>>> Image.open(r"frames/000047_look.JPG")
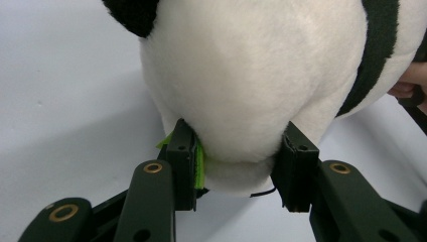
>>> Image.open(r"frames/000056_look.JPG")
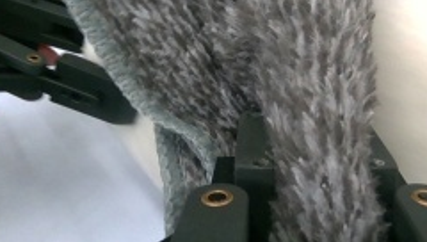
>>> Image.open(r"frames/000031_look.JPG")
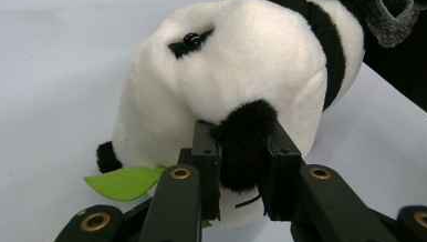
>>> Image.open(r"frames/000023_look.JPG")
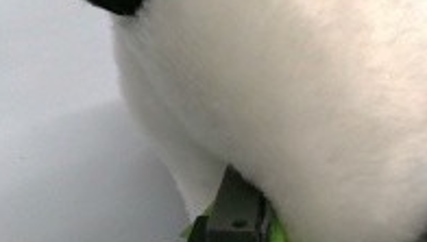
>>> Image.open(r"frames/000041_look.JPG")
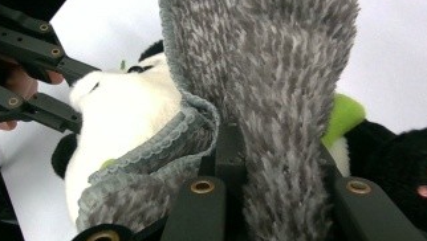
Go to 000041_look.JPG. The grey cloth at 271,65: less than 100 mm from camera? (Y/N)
Y

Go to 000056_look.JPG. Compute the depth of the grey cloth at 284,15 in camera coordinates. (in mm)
The grey cloth at 284,15 sits about 86 mm away.

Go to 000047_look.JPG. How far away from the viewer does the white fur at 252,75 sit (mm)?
Somewhere near 79 mm.

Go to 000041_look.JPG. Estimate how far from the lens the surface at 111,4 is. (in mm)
Roughly 376 mm from the viewpoint.

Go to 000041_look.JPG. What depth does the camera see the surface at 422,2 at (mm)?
I'd estimate 187 mm.

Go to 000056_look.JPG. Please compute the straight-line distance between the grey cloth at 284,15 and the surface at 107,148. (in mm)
Roughly 236 mm.

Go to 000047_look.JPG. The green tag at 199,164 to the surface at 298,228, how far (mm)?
Looks like 138 mm.

